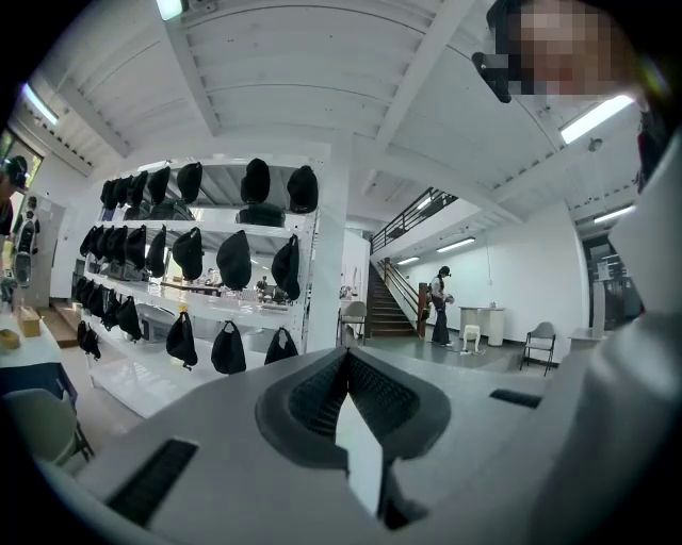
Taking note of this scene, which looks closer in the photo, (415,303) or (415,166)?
(415,166)

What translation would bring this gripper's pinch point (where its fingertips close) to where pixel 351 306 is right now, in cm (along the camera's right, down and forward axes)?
(11.6, 56.1, 246.3)

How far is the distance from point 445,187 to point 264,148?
2.207 meters

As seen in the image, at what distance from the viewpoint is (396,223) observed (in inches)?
195.07

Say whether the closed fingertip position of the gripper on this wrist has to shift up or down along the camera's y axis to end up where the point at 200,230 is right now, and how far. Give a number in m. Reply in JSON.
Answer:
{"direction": "up", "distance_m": 0.243}

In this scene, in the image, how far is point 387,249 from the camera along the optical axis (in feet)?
16.486

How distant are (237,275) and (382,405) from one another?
2.354 ft

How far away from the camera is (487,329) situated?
2462mm

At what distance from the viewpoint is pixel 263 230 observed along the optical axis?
702 mm

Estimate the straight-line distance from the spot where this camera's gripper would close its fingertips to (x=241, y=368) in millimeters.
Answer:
734

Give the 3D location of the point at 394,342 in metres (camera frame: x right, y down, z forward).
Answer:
(0.959, 1.385, 2.779)

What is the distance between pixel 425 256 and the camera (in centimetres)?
465.1

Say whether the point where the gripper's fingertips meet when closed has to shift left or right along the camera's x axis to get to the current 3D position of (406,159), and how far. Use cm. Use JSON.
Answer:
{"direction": "right", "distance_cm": 70.8}

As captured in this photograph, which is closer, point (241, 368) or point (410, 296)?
point (241, 368)

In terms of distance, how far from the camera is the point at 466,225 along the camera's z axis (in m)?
2.656

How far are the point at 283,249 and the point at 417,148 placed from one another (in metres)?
1.901

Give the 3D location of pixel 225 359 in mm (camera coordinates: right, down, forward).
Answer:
(-490, 378, 527)

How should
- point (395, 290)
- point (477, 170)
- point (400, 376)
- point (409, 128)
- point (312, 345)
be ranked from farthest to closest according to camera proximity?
point (395, 290) > point (477, 170) > point (409, 128) > point (312, 345) > point (400, 376)

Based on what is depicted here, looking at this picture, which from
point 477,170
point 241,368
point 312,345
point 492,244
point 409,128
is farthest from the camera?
point 492,244

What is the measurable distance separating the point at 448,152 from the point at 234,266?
7.598ft

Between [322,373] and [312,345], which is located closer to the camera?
[322,373]

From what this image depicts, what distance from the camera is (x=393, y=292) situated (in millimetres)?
4469

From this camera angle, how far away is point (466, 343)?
2.141 m

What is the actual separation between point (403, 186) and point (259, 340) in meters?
4.839

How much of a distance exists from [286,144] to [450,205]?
9.835 feet

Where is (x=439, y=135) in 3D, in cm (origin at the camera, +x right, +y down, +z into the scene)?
(102.0, -141.5, 126.4)

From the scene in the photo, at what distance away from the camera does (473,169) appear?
1572 millimetres
